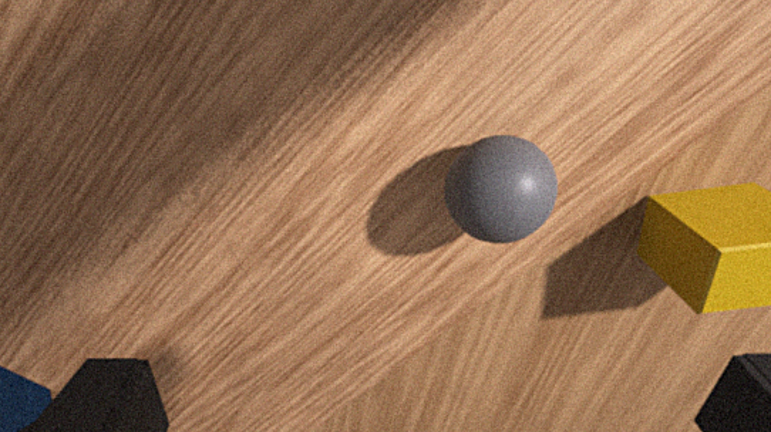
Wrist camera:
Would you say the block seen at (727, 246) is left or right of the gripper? right
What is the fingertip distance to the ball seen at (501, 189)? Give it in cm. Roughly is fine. approximately 11cm
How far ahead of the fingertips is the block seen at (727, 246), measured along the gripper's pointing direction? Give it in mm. approximately 101mm
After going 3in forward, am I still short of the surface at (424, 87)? yes
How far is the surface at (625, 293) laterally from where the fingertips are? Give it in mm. 140mm right
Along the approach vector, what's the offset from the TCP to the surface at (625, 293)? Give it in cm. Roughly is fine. approximately 15cm
